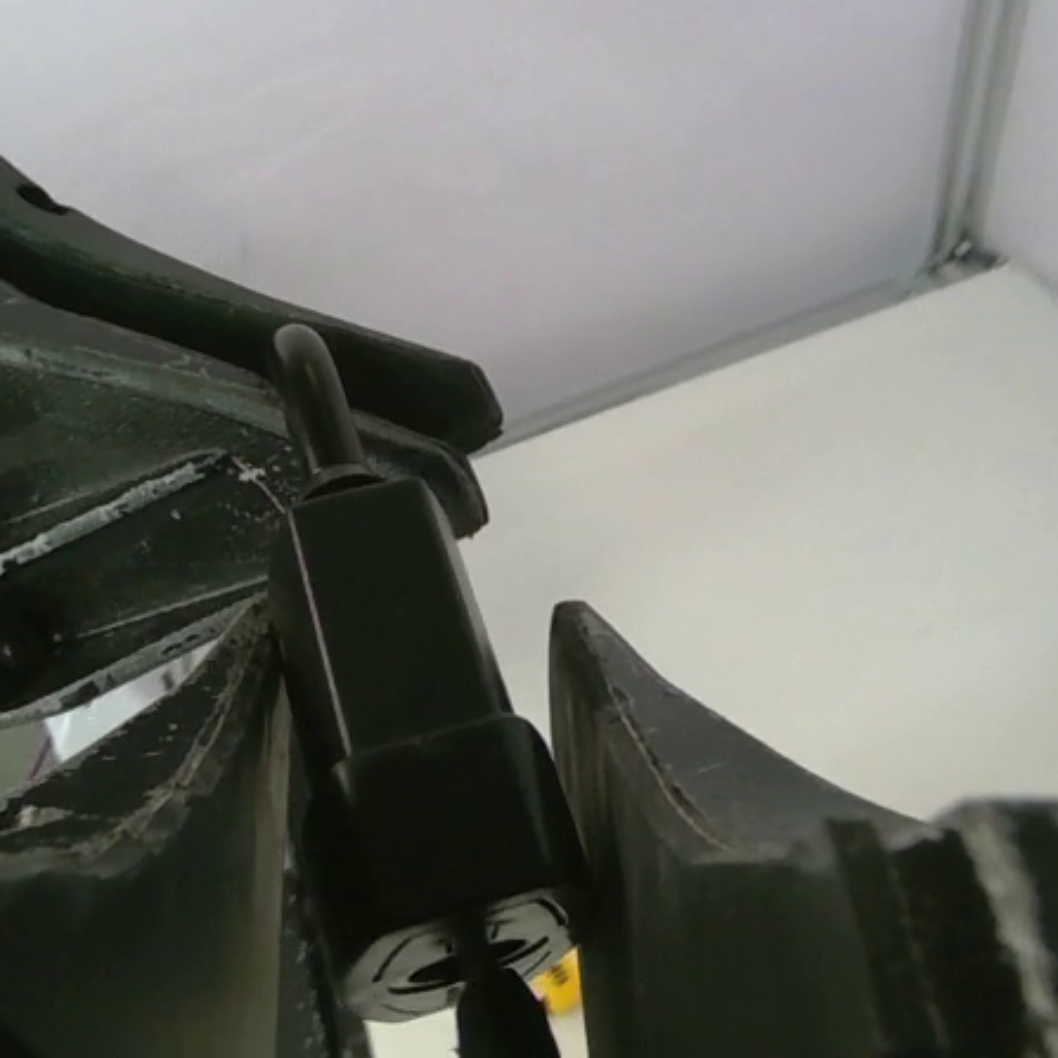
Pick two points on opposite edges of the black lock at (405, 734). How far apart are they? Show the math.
True size ≈ 8.4 cm
Edges: (287, 327), (475, 973)
Apparent size = √((475 - 287)² + (973 - 327)²) = 673 px
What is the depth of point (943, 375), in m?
0.763
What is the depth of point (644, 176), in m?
0.816
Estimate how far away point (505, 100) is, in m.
0.732
